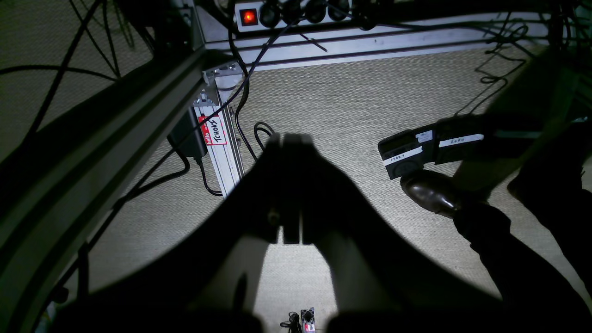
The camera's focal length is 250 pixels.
Checking: how far is the lit power strip at [249, 16] from pixel [437, 228] (cm)? Reply in plain English.
Measured point to point, the lit power strip at [249, 16] and pixel [437, 228] are 88.2 centimeters apart.

How far is pixel [288, 255] from where the picture was taken (cm)? Reply in plain English.
The distance between the lens and pixel [288, 255] is 97.7 centimeters.

If I'm looking through this camera, how far away is pixel [297, 50] (cm)? Reply in plain English.
The range from the camera to pixel [297, 50] is 49.1 centimeters.

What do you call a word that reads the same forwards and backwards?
It's called a palindrome.

Find the distance between the lit power strip at [249, 16] and the camera. Give it in cm. Reply in plain English.
The distance between the lens and the lit power strip at [249, 16] is 47.4 centimeters.

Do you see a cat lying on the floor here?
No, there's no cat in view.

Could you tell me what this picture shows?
It's a dimly lit view of a carpeted floor with dark cables, metal rails, a power strip with a glowing switch, and someone's dark shoe, with the dark shape of a gripper in front.

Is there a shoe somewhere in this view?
Yes, a dark one.

